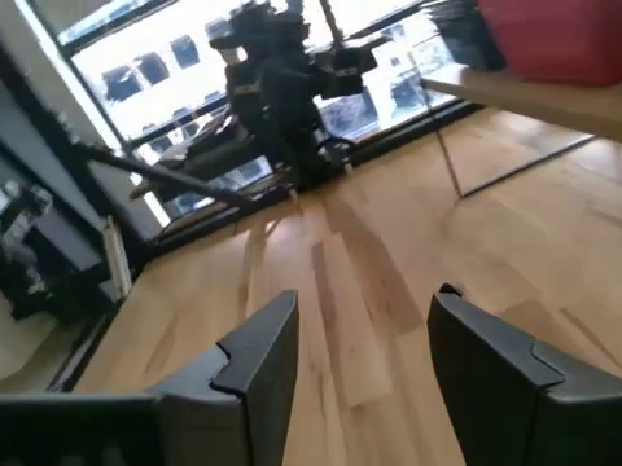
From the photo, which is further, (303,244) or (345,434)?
(303,244)

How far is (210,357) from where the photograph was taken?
0.225 feet

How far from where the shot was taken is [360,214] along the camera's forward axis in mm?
578

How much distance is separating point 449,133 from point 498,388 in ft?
2.247

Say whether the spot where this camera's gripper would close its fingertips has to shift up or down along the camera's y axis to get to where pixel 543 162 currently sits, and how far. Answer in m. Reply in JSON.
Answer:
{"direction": "up", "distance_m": 0.103}

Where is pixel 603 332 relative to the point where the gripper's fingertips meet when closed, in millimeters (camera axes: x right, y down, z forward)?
(179, 47, 160)

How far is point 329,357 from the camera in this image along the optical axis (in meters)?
0.359

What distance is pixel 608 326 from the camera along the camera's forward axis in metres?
0.269

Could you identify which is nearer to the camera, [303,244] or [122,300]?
[303,244]

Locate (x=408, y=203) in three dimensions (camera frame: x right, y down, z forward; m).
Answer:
(0.127, -0.038, 0.543)

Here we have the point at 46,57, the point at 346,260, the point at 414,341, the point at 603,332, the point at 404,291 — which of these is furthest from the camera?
the point at 46,57

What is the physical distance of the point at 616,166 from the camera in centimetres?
41.9

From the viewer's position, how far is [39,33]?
2735 mm

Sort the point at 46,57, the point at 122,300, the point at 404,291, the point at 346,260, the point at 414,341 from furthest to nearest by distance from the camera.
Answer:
the point at 46,57 → the point at 122,300 → the point at 346,260 → the point at 404,291 → the point at 414,341

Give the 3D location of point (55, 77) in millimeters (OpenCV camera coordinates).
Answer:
(-1658, -1012, 2766)

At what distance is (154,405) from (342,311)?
0.380 m

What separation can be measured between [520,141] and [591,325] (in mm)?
353

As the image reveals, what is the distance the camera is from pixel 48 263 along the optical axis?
0.870 meters

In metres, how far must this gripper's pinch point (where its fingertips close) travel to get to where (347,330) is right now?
0.279

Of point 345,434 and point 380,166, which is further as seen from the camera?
point 380,166

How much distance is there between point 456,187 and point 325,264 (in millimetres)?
189

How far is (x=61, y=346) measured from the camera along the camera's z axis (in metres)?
0.631

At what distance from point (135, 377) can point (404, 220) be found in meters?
0.355

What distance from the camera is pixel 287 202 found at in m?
0.749

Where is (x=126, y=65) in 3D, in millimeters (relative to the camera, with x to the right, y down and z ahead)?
(-1300, -1184, 2998)

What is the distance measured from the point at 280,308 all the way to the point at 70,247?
99.3 cm

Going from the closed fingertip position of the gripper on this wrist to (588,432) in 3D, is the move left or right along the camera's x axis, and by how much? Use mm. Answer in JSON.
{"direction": "right", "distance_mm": 19}
